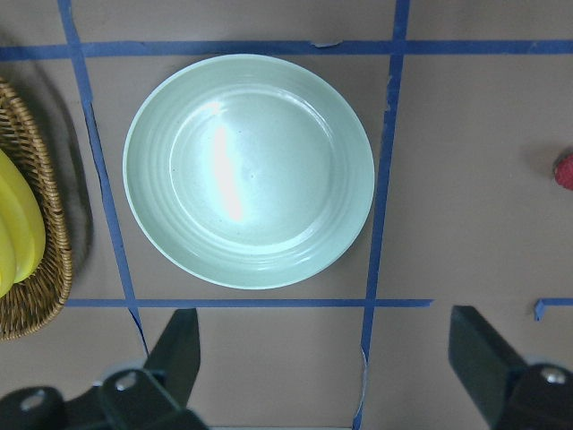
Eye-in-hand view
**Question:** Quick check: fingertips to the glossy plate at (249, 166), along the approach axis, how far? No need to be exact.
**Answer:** Looks like 19 cm.

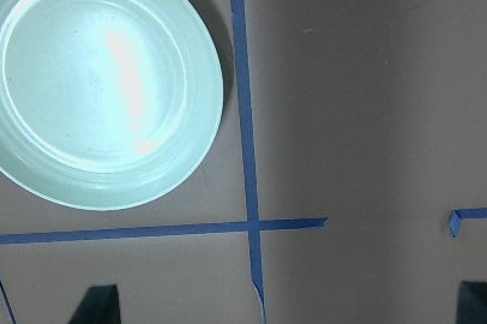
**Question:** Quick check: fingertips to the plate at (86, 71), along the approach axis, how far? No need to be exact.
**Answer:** Looks like 27 cm.

